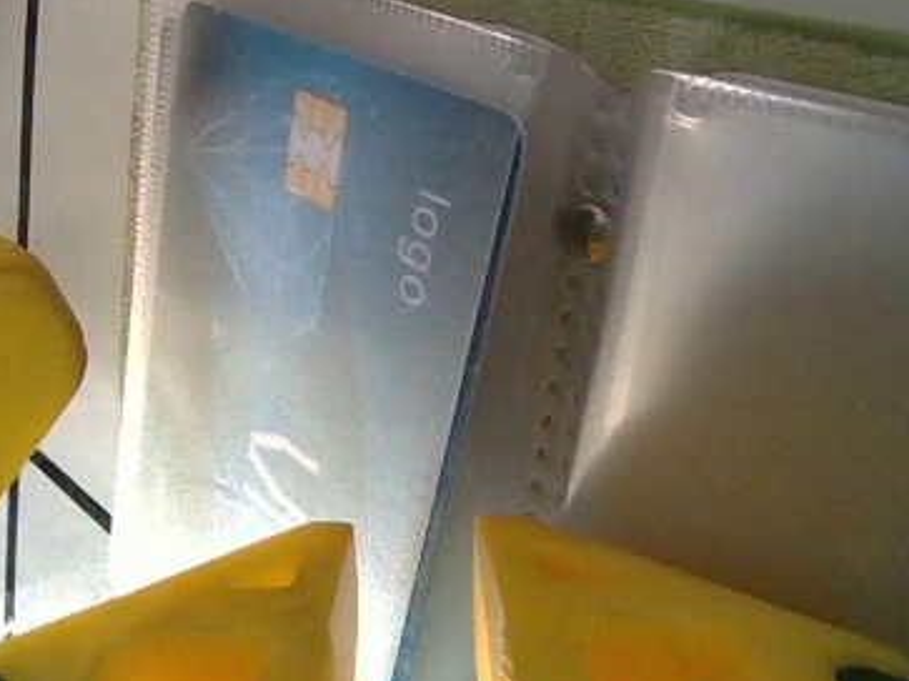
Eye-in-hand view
**The blue credit card at (336, 189) sideways from the fingers: how far, in mm? No need to be exact. Leave out the unit. Count left as positive.**
8

**Up or down, going by the wrist camera, to point the end effector at the blue credit card at (336, 189)?**
up

**Along the line the hand is pointing, how far ahead of the fingertips does the blue credit card at (336, 189) lie, in mm? No need to be exact. Leave out the unit.**
27

